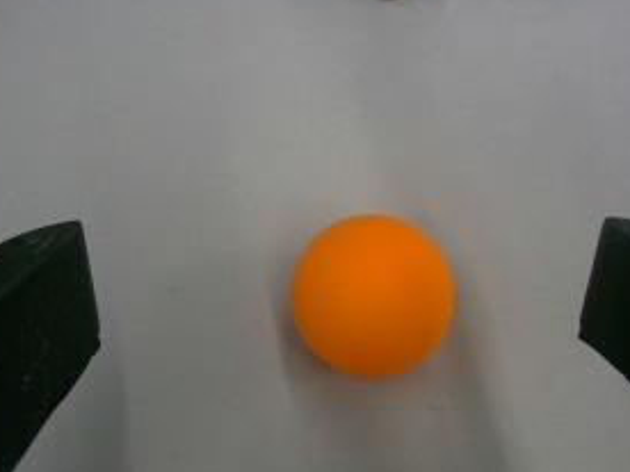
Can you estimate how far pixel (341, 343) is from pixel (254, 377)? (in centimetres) The distance of pixel (254, 377) from pixel (341, 343) is about 3.6 centimeters.
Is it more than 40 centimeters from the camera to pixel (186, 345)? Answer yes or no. no
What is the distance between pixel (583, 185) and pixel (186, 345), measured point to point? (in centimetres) The segment joining pixel (583, 185) and pixel (186, 345) has a length of 13.0 centimeters.
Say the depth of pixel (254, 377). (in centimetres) The z-distance from the camera to pixel (254, 377) is 13.9 centimeters.
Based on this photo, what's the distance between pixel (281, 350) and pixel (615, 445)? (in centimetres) Pixel (281, 350) and pixel (615, 445) are 9.1 centimeters apart.
